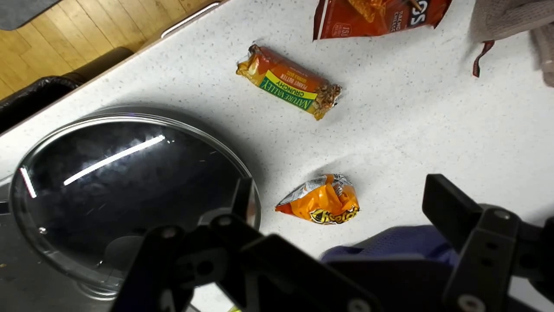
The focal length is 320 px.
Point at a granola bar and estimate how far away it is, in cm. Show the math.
Location: (288, 82)
Edge pixels: (245, 58), (334, 106)
Span in the image = sqrt((334 - 245)**2 + (106 - 58)**2) = 101 px
True span ~ 11.6 cm
Depth = focal length * true span / span in the image = 320 * 11.6 / 101 = 36.8 cm
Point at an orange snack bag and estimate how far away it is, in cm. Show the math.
Location: (331, 201)
Edge pixels: (290, 215), (354, 190)
Span in the image = sqrt((354 - 290)**2 + (215 - 190)**2) = 69 px
True span ~ 9.4 cm
Depth = focal length * true span / span in the image = 320 * 9.4 / 69 = 43.6 cm
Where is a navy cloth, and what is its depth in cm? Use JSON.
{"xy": [402, 240], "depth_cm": 53.4}
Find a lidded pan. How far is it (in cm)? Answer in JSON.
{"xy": [130, 186], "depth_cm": 40.4}
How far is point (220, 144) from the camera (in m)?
0.35
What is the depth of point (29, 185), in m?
0.37
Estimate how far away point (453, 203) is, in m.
0.13
